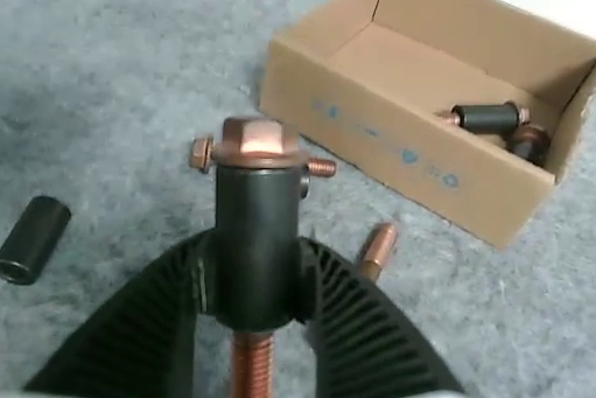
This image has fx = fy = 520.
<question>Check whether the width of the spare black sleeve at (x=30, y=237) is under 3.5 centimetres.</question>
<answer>yes</answer>
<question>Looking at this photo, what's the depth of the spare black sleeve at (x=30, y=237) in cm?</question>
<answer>About 21.2 centimetres.</answer>
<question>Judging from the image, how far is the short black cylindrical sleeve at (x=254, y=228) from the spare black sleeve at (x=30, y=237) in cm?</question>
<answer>Around 14.3 centimetres.</answer>
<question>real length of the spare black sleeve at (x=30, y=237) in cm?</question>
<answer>Around 3.7 centimetres, longest side.</answer>
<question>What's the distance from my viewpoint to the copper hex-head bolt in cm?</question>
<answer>10.4 centimetres from the camera.</answer>
